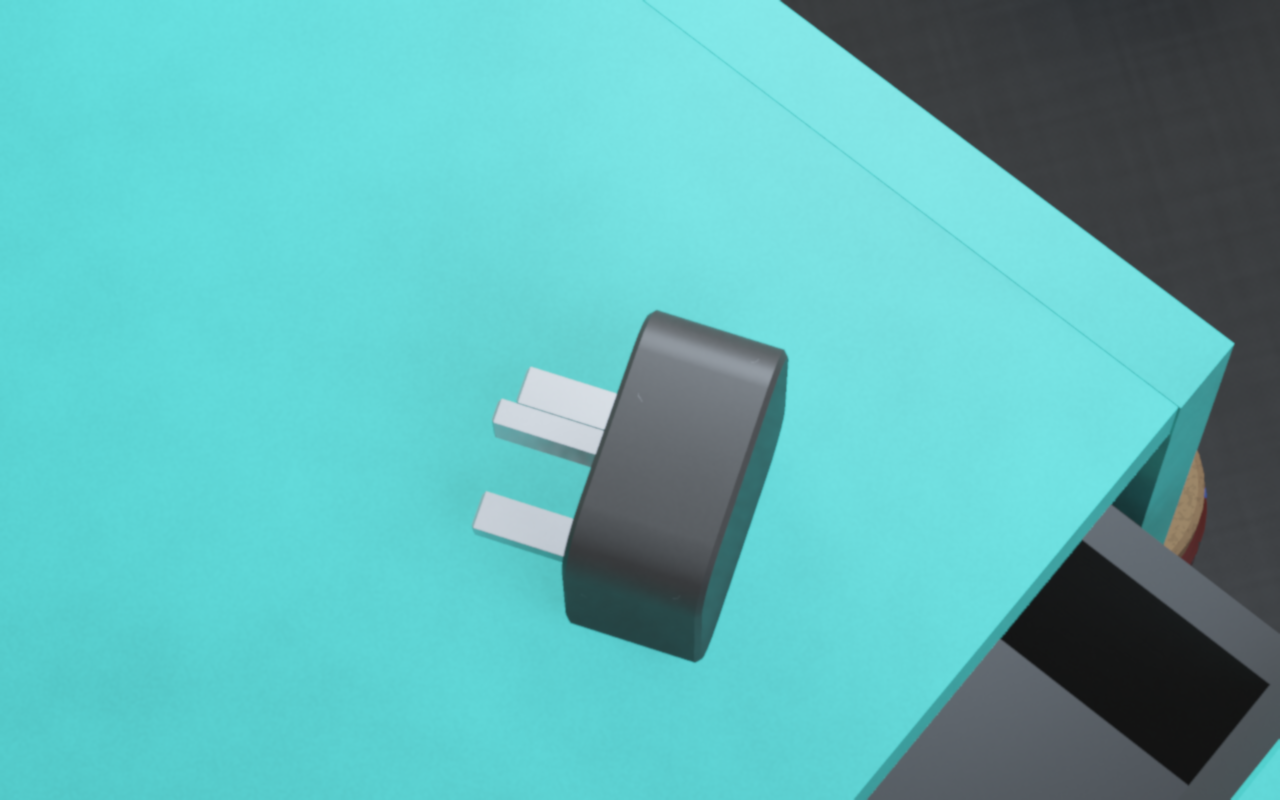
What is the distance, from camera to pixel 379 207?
77.6 cm

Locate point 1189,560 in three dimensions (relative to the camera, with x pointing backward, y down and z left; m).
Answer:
(-1.310, 0.045, -0.154)

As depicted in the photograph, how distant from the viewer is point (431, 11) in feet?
2.581

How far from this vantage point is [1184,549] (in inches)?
51.11

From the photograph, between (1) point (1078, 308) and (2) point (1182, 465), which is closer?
(1) point (1078, 308)

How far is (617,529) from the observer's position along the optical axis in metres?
0.712

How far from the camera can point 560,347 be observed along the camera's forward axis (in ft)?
2.520

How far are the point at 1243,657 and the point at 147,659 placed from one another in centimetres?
18.5

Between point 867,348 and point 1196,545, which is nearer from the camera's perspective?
point 867,348

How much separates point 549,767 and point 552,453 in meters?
0.052

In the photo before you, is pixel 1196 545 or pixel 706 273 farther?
pixel 1196 545

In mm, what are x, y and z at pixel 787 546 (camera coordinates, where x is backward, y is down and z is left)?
(-757, 24, -24)

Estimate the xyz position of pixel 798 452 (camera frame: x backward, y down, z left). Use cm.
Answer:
(-76.2, 0.9, -2.6)

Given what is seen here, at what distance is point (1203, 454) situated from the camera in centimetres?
146.0

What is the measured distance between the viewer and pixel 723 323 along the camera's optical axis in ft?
2.523

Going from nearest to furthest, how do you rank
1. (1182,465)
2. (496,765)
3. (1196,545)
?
(496,765) → (1182,465) → (1196,545)

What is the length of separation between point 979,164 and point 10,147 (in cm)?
16.1

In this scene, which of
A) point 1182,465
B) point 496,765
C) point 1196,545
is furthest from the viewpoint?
point 1196,545

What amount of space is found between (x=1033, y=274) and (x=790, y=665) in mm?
78

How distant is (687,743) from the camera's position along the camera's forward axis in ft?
2.452

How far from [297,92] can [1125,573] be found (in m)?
0.162

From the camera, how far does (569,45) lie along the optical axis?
2.574 feet

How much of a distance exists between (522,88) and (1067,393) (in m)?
0.105
